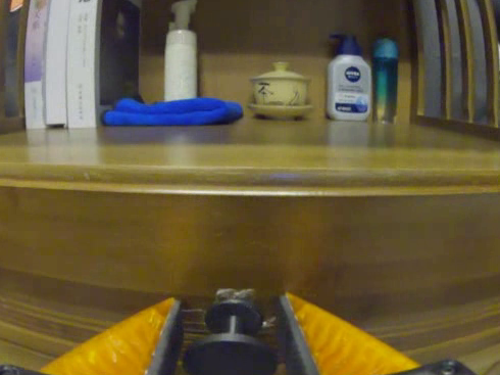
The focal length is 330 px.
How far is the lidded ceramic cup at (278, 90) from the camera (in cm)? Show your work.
True span ≈ 8.6 cm
Endpoints: (251, 90), (308, 90)
Span in the image = 308 − 251 = 57 px
Distance = focal length × true span ÷ span in the image = 330 × 8.6 ÷ 57 = 49.8 cm
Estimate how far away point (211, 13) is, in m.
0.493
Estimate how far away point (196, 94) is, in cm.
49.7
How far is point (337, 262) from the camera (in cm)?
14.2
